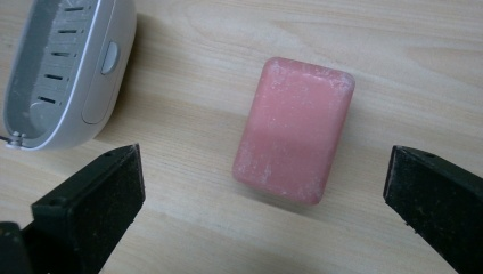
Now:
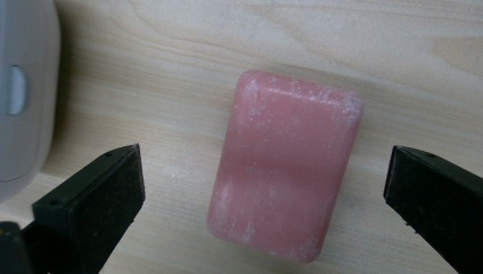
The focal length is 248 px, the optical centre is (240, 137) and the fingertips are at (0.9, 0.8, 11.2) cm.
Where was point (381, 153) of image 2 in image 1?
[372, 130]
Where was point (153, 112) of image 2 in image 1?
[193, 94]
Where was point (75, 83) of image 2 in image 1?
[136, 71]
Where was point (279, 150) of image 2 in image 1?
[292, 109]
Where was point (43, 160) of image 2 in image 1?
[106, 122]
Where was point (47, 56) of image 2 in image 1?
[128, 42]
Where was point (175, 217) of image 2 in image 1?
[202, 179]
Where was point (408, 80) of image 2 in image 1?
[390, 76]
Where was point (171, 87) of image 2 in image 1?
[210, 75]
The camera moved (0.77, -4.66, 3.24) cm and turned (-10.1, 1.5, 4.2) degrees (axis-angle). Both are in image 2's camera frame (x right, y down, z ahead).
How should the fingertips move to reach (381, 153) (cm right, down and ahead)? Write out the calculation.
Same point in image 1: (372, 130)
Lens distortion: small
Corrected for the turn = (372, 130) rotated by (10.1, -1.5, -4.2) degrees = (364, 76)
Disparity in y = 76 - 153 = -77 px
Pixels from centre = 76 - 137 = -61 px
Depth = (focal length * move down - pixels from centre * move ahead) / disparity = (248 * (-4.66) - (-61) * 3.24) / (-77) = (-1155.68 - (-197.64)) / (-77) = -958.04 / (-77) = 12.4 cm
Right of the camera = (x - centre x) * depth / focal length = (381 - 240) * 12.4 / 248 = 7.1 cm
Down from the camera = (y - centre y) * depth / focal length = (153 - 137) * 12.4 / 248 = 0.8 cm
Offset = (right, down, depth) - fingertips = (7.1, 0.8, 12.4) - (0.9, 0.8, 11.2) = (6.2, 0.0, 1.2) cm
Between the fingers? no
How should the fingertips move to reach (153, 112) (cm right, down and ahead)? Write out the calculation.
Same point in image 1: (193, 94)
Lens distortion: small
Corrected for the turn = (193, 94) rotated by (10.1, -1.5, -4.2) degrees = (179, 51)
Disparity in y = 51 - 112 = -61 px
Pixels from centre = 51 - 137 = -86 px
Depth = (focal length * move down - pixels from centre * move ahead) / disparity = (248 * (-4.66) - (-86) * 3.24) / (-61) = (-1155.68 - (-278.64)) / (-61) = -877.04 / (-61) = 14.4 cm
Right of the camera = (x - centre x) * depth / focal length = (153 - 240) * 14.4 / 248 = -5.1 cm
Down from the camera = (y - centre y) * depth / focal length = (112 - 137) * 14.4 / 248 = -1.5 cm
Offset = (right, down, depth) - fingertips = (-5.1, -1.5, 14.4) - (0.9, 0.8, 11.2) = (-6.0, -2.3, 3.2) cm
Between the fingers? no
